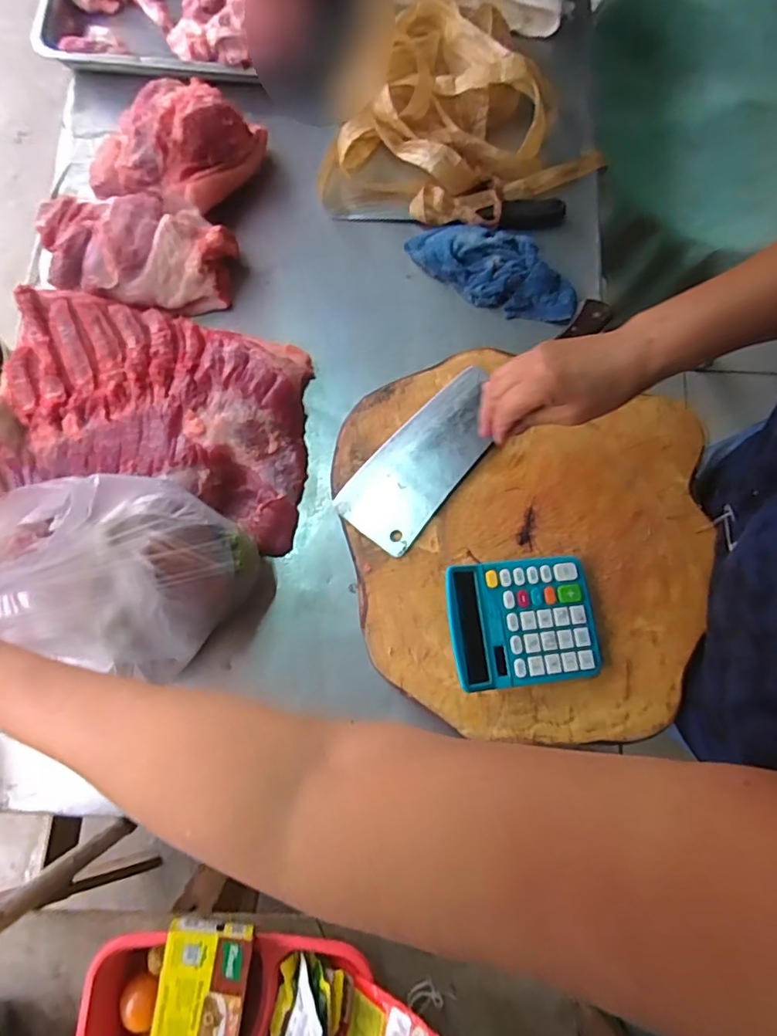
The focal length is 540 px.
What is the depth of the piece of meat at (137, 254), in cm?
70.3
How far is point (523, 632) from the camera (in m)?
0.509
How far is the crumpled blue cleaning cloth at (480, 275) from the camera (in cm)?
72.3
